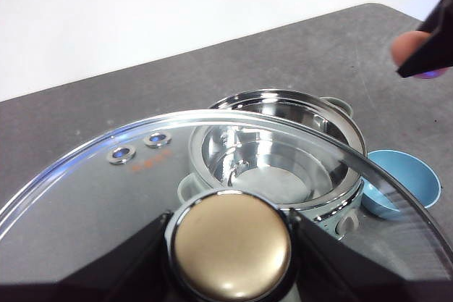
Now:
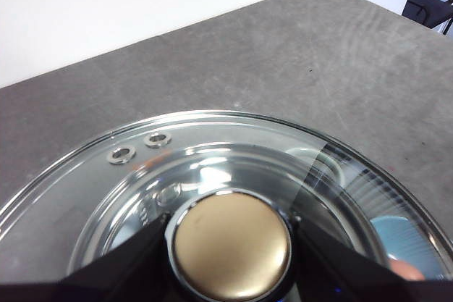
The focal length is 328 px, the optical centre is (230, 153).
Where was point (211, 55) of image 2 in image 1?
[274, 53]
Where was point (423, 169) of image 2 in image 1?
[431, 137]
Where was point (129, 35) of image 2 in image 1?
[214, 37]
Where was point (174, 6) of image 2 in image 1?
[249, 17]
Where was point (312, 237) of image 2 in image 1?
on the gripper
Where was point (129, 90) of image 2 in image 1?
[213, 73]
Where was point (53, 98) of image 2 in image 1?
[161, 75]
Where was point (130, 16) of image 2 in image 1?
[217, 22]
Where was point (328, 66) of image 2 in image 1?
[368, 64]
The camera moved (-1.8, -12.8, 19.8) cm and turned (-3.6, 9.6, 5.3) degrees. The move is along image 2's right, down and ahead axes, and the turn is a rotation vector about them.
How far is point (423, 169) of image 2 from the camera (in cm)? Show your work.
Same point in image 1: (431, 137)
Lens distortion: small
With the camera's turn undone = (431, 137) rotated by (3.6, -9.6, -5.3) degrees = (360, 104)
Disparity in y = 104 - 169 = -65 px
Pixels from centre = 104 - 153 = -49 px
Depth = (focal length * move down - pixels from centre * move ahead) / disparity = (328 * (-12.8) - (-49) * 19.8) / (-65) = (-4198.4 - (-970.2)) / (-65) = -3228.2 / (-65) = 49.7 cm
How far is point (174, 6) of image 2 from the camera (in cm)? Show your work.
Same point in image 1: (249, 17)
Lens distortion: small
With the camera's turn undone = (249, 17) rotated by (3.6, -9.6, -5.3) degrees = (180, -8)
Disparity in y = -8 - 6 = -14 px
Pixels from centre = -8 - 153 = -161 px
Depth = (focal length * move down - pixels from centre * move ahead) / disparity = (328 * (-12.8) - (-161) * 19.8) / (-14) = (-4198.4 - (-3187.8)) / (-14) = -1010.6 / (-14) = 72.2 cm
